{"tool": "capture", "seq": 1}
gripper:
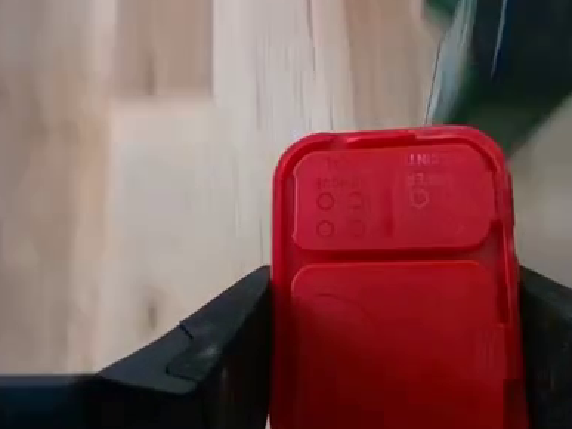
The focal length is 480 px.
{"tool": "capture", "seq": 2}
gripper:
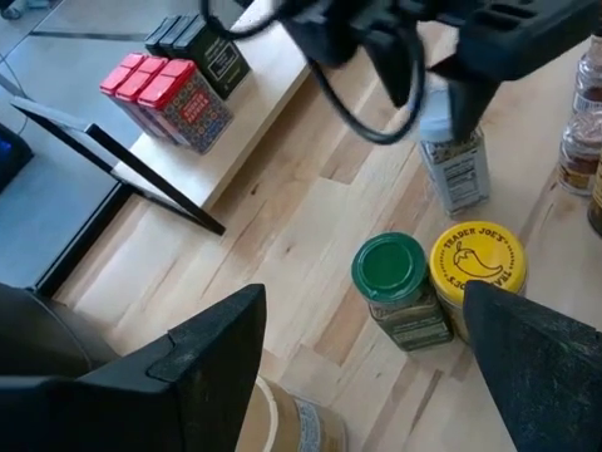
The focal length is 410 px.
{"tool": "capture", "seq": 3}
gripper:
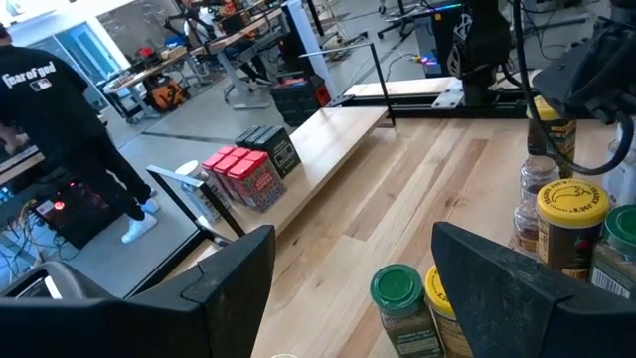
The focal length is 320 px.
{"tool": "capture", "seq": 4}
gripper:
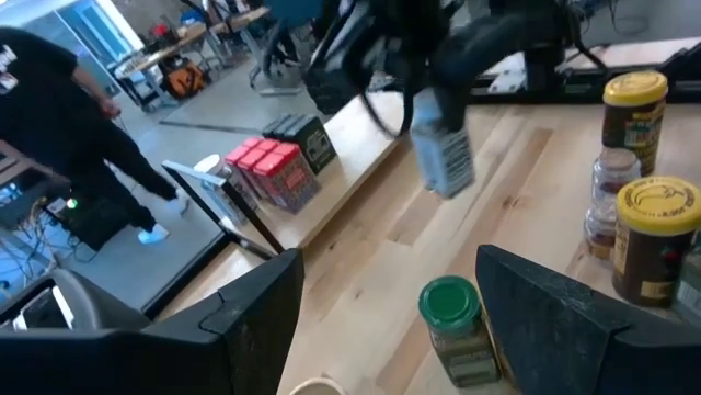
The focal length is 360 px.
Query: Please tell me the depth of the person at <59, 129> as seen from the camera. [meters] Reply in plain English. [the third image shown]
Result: Roughly 1.960 m.
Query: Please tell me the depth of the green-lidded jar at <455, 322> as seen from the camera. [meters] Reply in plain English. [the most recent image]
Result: That's 0.245 m.
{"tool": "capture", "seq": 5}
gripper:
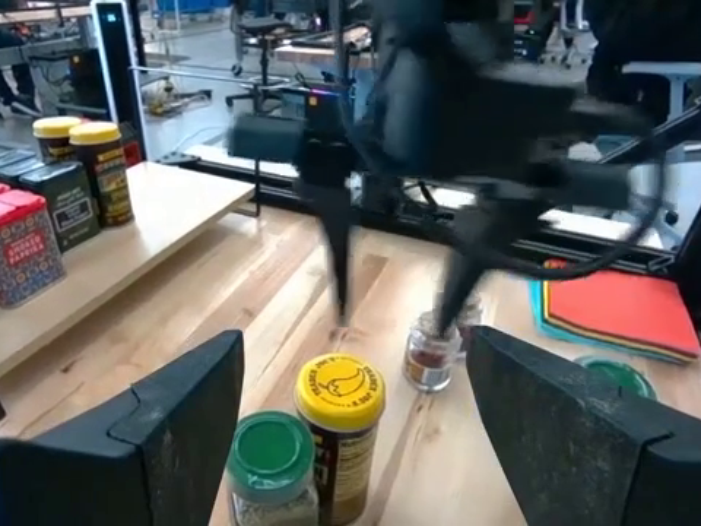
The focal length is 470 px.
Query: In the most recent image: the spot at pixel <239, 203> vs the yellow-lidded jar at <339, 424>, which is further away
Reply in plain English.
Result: That's the spot at pixel <239, 203>.
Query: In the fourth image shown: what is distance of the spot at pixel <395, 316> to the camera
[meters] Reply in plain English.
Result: Close to 0.391 m.
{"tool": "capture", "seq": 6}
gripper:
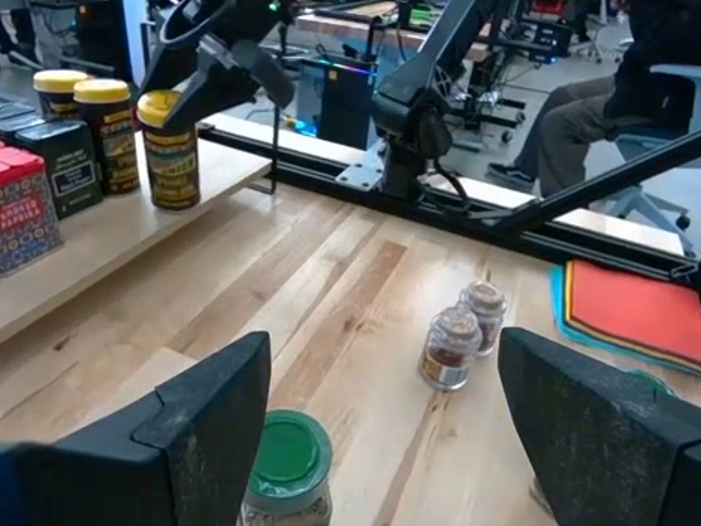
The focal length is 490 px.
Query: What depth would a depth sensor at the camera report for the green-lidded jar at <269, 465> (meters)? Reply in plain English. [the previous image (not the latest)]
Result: About 0.215 m from the camera.
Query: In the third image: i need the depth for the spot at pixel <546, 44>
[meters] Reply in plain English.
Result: 2.356 m or so.
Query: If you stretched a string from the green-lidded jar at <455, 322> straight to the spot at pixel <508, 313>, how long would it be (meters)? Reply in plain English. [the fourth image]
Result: The distance is about 0.173 m.
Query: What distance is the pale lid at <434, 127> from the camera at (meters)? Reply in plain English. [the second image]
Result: Somewhere near 0.271 m.
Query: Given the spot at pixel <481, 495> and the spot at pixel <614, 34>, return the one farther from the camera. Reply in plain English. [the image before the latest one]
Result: The spot at pixel <614, 34> is more distant.
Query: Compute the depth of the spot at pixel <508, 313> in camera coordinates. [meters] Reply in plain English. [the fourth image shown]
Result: About 0.086 m from the camera.
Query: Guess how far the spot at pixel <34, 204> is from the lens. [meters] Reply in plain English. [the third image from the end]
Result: It's roughly 2.617 m from the lens.
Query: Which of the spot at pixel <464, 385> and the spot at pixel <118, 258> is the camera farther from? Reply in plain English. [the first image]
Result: It's the spot at pixel <118, 258>.
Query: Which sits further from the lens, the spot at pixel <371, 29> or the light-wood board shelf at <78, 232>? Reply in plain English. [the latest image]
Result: The farther one is the spot at pixel <371, 29>.
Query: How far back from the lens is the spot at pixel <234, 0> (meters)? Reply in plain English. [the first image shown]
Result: Depth: 0.223 m.
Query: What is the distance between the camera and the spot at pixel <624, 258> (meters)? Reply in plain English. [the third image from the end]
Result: Roughly 0.282 m from the viewpoint.
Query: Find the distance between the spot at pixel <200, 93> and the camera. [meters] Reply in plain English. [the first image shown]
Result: The spot at pixel <200, 93> sits about 0.214 m away.
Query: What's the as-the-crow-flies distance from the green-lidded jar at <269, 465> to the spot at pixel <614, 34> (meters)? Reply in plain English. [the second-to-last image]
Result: My estimate is 2.252 m.
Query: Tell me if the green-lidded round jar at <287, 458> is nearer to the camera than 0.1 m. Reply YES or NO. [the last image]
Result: NO
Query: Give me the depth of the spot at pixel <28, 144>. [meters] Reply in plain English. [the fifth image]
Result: Close to 2.994 m.
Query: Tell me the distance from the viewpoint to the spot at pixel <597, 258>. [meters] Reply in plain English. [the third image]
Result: It's about 0.263 m away.
